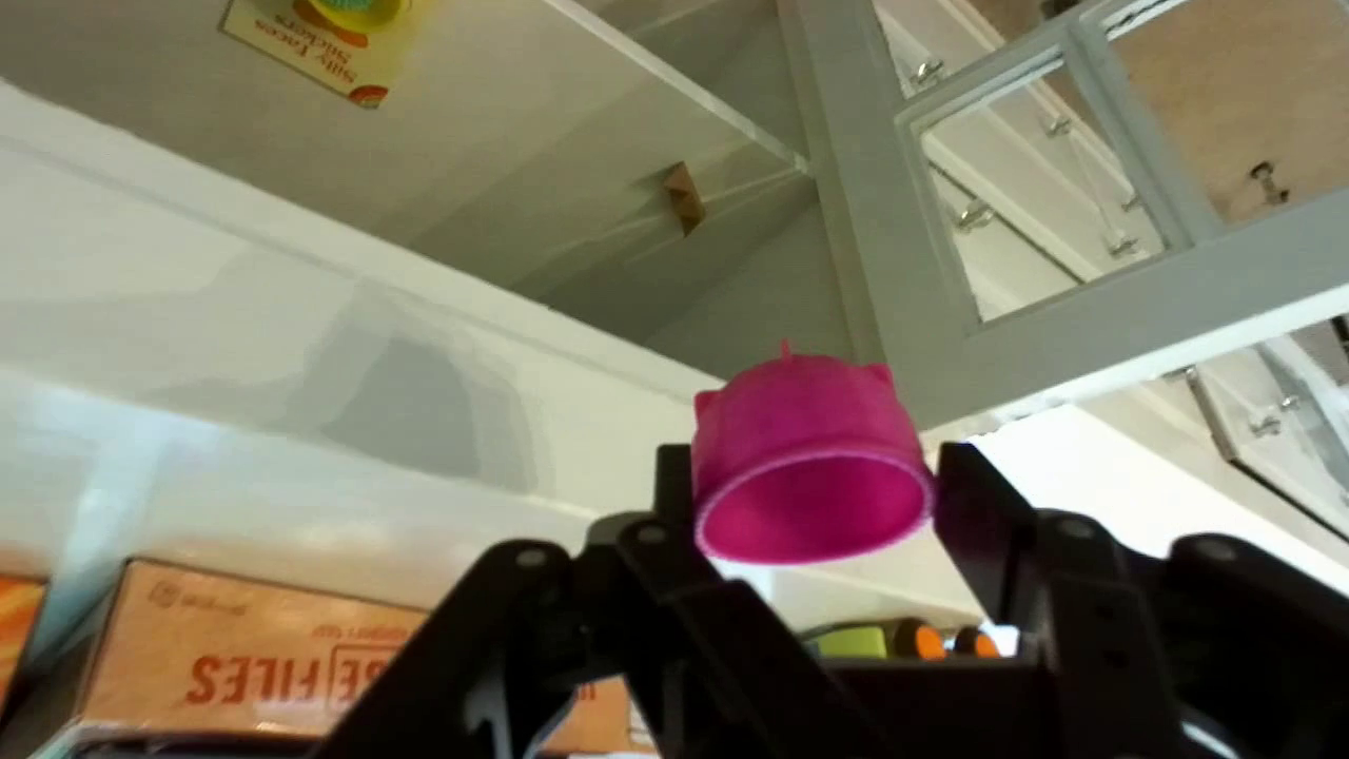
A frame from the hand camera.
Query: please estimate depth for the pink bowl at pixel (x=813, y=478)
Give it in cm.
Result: The pink bowl at pixel (x=813, y=478) lies at roughly 19.4 centimeters from the camera.
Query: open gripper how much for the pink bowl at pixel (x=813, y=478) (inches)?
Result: A gripper closing on the pink bowl at pixel (x=813, y=478) needs an opening of about 1.9 inches.
